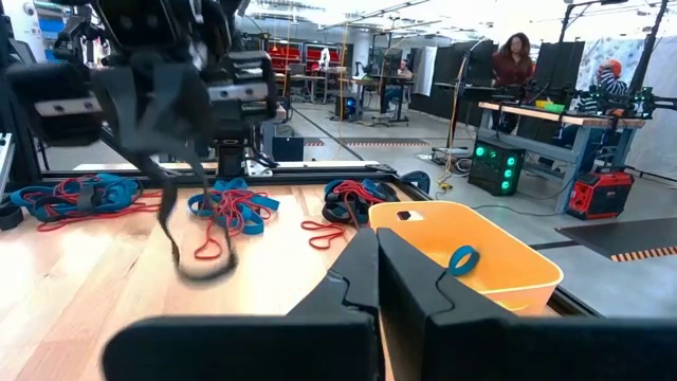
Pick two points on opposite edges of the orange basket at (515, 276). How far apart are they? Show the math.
Physical size ≈ 21.1 cm
Edges: (398, 203), (549, 297)
Apparent size = sqrt((549 - 398)^2 + (297 - 203)^2) = 178 px
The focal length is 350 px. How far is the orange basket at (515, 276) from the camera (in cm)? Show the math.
Depth = focal length * physical size / apparent size = 350 * 21.1 / 178 = 41.5 cm
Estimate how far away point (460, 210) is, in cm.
47.3
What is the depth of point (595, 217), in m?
2.95
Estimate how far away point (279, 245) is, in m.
0.50
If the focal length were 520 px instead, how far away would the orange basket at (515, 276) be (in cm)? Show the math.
Depth = focal length * physical size / apparent size = 520 * 21.1 / 178 = 61.6 cm
